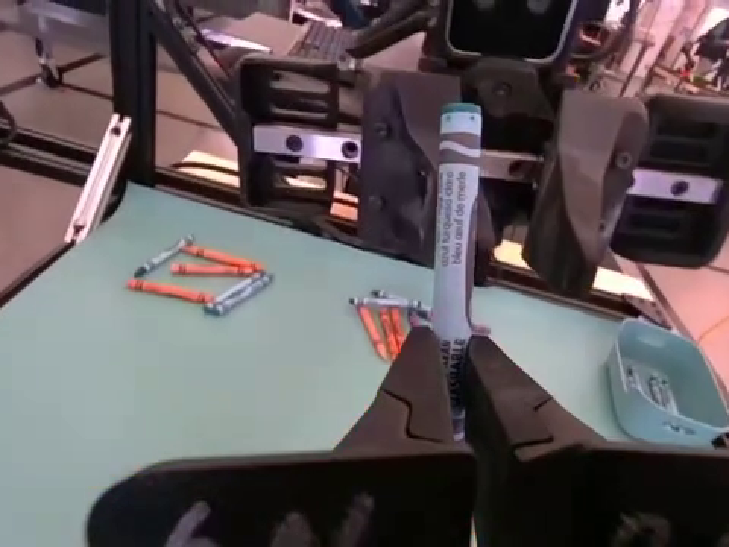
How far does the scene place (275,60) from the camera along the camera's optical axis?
181 millimetres

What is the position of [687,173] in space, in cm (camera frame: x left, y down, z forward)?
(-12.1, -3.8, 17.5)

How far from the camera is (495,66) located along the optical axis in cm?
17.7

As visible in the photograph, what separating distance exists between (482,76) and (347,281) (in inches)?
17.45

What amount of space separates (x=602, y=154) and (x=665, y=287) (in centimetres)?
308.6

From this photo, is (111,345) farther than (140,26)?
No

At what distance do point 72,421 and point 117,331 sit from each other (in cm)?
9.9

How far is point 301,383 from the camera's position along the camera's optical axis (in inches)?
18.17

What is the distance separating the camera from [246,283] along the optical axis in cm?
55.1

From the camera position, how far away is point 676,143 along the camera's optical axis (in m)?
0.173

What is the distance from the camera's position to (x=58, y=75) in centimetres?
292.0

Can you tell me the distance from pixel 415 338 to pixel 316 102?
0.117 m

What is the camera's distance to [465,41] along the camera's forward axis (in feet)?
0.596

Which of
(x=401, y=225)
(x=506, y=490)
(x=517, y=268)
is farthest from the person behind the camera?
(x=517, y=268)

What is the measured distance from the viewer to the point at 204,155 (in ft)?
2.472

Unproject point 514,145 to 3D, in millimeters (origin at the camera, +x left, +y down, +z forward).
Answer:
(-56, -48, 180)

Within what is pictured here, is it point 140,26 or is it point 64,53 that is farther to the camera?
point 64,53
